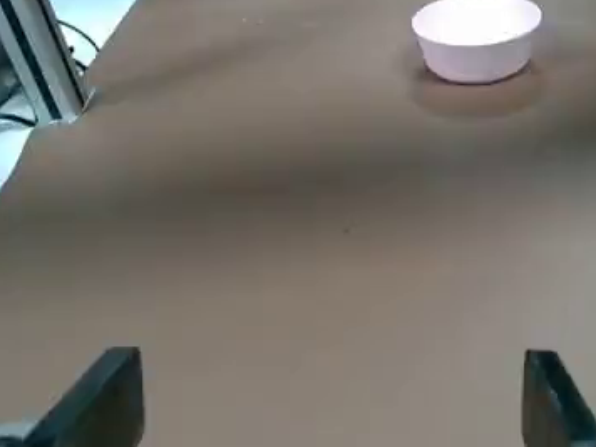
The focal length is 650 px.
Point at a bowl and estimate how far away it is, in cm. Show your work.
Position in the image: (476, 37)
Endpoints: (417, 38), (531, 38)
Apparent span = 531 - 417 = 114 px
Real span ≈ 10.1 cm
Distance from the camera = focal length · real span / apparent span = 650 · 10.1 / 114 = 57.6 cm
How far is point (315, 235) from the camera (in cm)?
45.0
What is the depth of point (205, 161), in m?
0.547
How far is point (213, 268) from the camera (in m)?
0.434
